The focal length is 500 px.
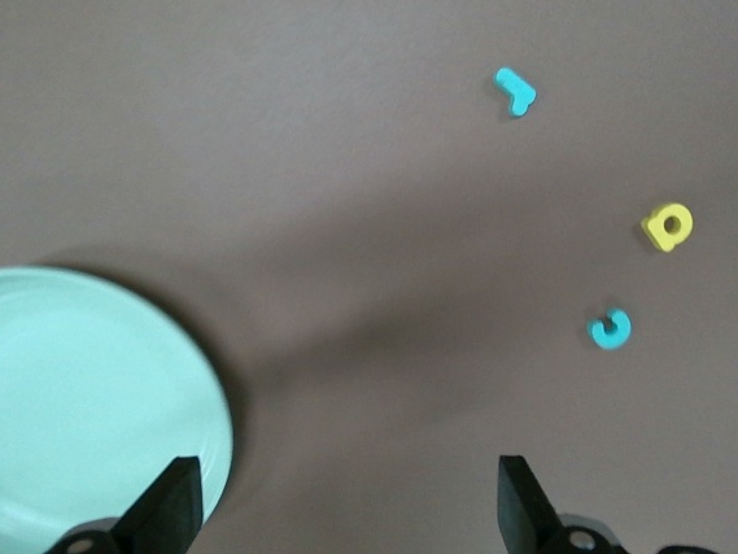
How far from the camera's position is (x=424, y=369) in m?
0.31

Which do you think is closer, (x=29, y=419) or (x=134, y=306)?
(x=134, y=306)

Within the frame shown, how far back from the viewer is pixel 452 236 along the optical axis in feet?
0.96

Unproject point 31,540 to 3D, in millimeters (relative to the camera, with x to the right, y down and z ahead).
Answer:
(-209, 163, 315)

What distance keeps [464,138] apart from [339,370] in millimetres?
156

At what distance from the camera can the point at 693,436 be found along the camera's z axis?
33.2 cm

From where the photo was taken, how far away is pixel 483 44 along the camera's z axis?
268 millimetres

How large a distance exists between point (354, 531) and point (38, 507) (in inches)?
7.84

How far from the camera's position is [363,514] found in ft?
1.10

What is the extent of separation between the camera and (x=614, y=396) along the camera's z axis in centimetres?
32.2

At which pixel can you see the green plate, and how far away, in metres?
[81, 388], 0.300 metres

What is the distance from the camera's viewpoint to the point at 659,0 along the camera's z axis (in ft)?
0.87

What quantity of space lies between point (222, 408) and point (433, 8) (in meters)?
0.25

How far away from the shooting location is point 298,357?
30.7cm

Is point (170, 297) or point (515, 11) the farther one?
point (170, 297)

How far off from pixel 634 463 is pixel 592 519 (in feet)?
0.16

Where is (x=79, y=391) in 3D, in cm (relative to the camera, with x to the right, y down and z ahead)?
(-17.1, 6.8, 30.1)
